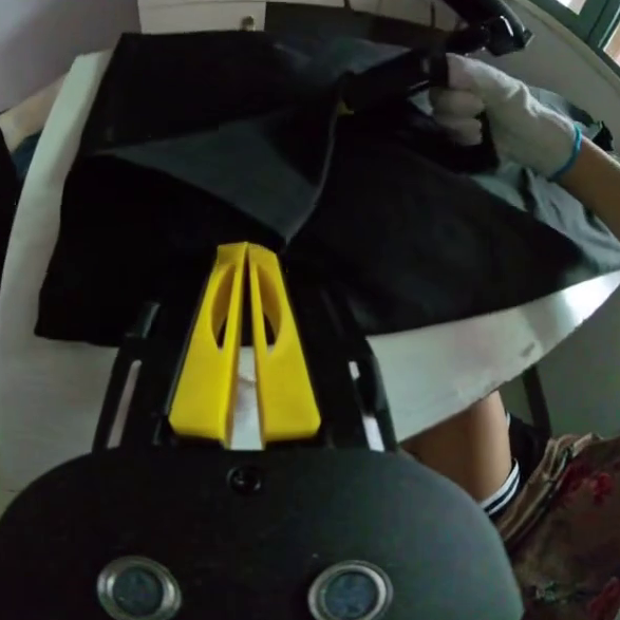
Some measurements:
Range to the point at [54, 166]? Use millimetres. About 179 mm
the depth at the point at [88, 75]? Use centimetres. About 21 cm
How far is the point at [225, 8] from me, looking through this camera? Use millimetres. About 657 mm
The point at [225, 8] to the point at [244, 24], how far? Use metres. About 0.10 m
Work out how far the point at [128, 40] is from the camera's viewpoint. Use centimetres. About 22 cm
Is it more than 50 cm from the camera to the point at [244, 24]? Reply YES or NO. YES
